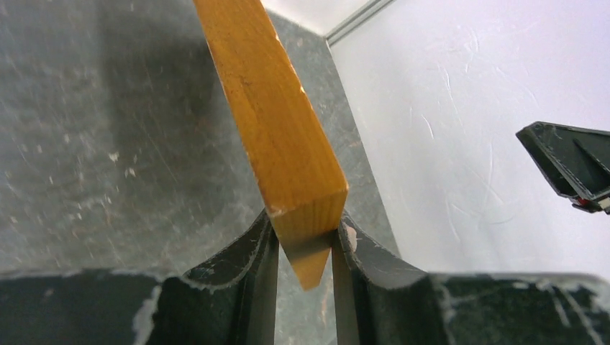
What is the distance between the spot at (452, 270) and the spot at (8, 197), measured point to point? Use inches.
31.3
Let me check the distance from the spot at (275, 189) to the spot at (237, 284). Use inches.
1.1
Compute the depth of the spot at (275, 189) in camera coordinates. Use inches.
3.3
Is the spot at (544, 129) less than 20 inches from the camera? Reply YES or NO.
YES
